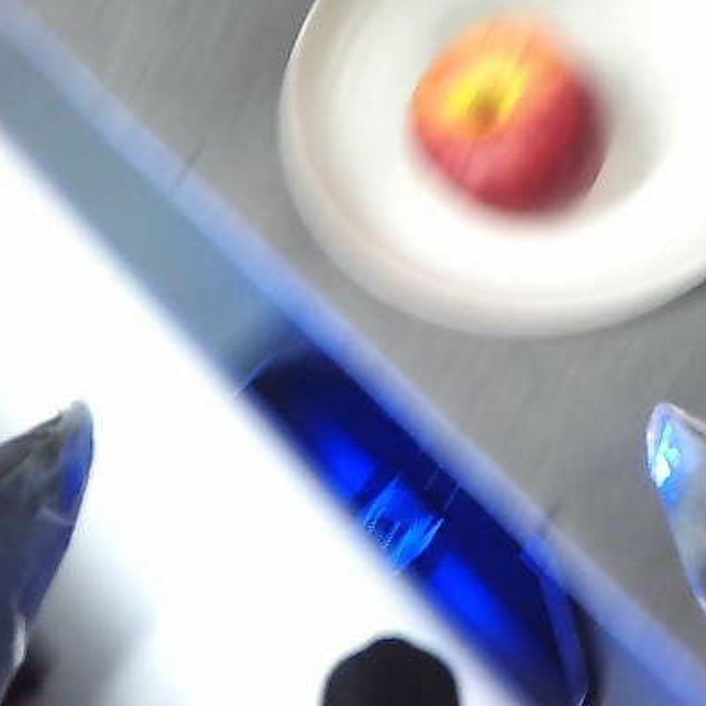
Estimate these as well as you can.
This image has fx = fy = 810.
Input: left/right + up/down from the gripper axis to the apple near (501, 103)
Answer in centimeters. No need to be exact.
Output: right: 4 centimeters, up: 3 centimeters
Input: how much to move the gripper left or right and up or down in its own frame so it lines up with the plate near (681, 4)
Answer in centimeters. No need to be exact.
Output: right: 12 centimeters, up: 5 centimeters
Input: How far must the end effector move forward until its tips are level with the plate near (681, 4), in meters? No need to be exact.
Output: about 0.23 meters
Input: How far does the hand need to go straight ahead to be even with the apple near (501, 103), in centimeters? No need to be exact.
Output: about 15 centimeters
